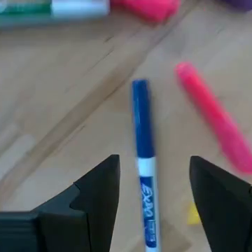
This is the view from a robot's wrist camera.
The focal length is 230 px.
How far away from the viewer does point x=238, y=16 sit?
A. 14 centimetres B. 7 centimetres C. 4 centimetres D. 28 centimetres
=> A
How far apart, point to point, are the blue cap at x=143, y=154 and point x=7, y=101?
A. 18 centimetres B. 9 centimetres C. 83 centimetres D. 39 centimetres
=> B
please estimate depth for the blue cap at x=143, y=154
A. 7 centimetres B. 14 centimetres C. 4 centimetres D. 2 centimetres
=> B
Compute the depth of point x=71, y=183 in camera coordinates.
A. 25 centimetres B. 15 centimetres
=> B
I need the actual distance from point x=126, y=199 to point x=71, y=183, not the on-screen one.
A. 4 centimetres B. 8 centimetres
=> A
What's the depth to point x=201, y=122?
A. 5 centimetres B. 7 centimetres C. 10 centimetres D. 15 centimetres
=> D
